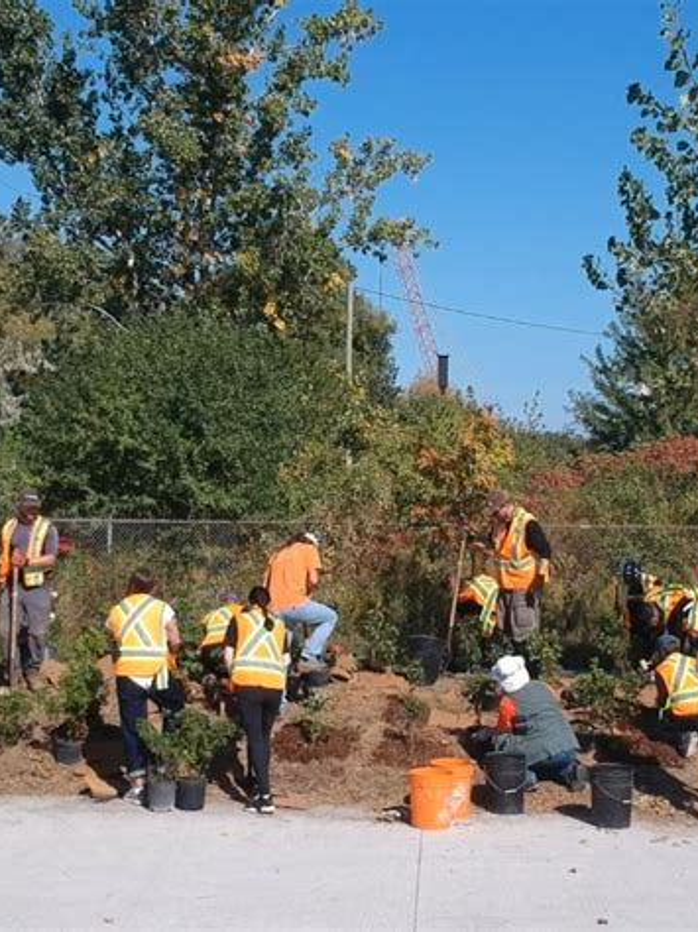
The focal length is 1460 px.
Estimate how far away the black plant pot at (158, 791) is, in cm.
1010.2
